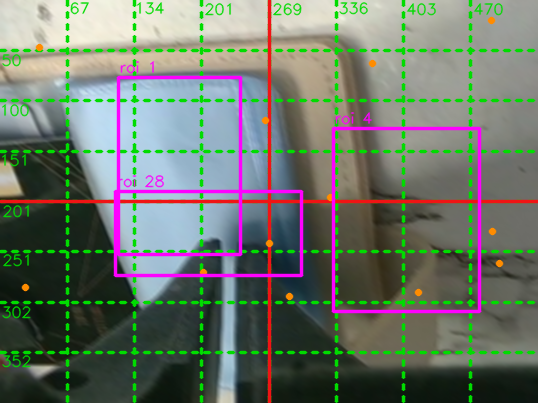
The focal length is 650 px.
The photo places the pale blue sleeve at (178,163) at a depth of 149 millimeters.
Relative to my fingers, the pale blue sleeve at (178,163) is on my left.
